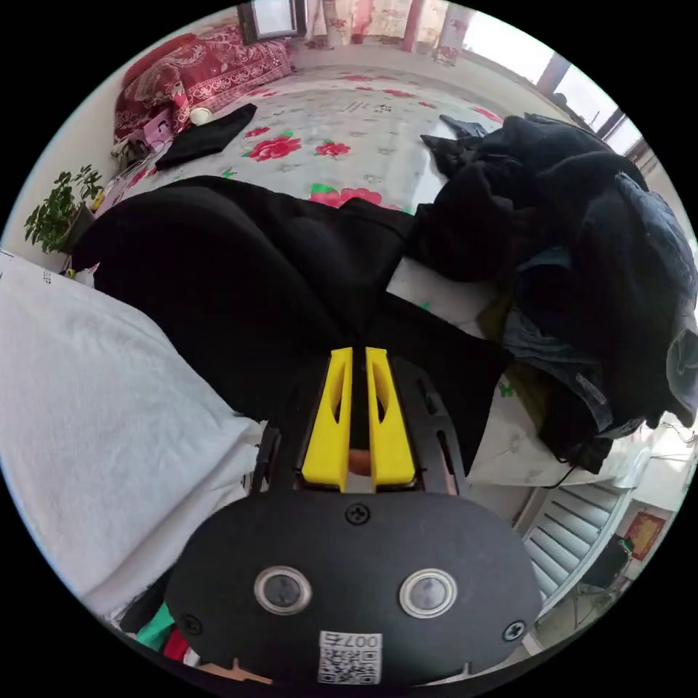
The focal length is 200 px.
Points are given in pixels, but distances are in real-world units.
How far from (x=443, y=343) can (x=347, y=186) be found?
16.13 inches

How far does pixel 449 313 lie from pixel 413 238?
0.508 feet

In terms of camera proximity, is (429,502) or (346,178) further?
(346,178)

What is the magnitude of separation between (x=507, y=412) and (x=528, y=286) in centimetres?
24.0

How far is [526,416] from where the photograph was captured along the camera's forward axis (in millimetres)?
321

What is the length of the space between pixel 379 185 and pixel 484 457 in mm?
631

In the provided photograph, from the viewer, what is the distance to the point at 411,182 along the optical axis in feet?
1.254

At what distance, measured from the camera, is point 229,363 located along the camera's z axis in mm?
300

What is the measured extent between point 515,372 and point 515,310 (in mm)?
122

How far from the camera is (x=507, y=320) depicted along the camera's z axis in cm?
30.8

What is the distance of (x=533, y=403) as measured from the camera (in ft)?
1.047

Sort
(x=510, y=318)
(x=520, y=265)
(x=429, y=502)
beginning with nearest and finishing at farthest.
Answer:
(x=429, y=502), (x=520, y=265), (x=510, y=318)

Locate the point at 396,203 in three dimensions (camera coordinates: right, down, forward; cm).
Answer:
(9.9, -34.2, 37.1)

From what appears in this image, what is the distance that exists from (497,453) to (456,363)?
0.211 metres

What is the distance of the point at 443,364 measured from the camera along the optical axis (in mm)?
315

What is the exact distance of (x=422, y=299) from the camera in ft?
1.124

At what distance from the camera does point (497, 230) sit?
0.751ft

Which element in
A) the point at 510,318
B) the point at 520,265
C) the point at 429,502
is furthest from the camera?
the point at 510,318

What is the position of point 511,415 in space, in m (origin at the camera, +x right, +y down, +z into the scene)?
(0.317, 0.115, 0.323)

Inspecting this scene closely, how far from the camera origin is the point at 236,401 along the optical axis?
0.301 metres

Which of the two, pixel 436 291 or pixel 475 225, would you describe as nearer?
pixel 475 225

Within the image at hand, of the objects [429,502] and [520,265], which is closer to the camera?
[429,502]

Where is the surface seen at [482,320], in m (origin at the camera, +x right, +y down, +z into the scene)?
(0.246, -0.070, 0.335)
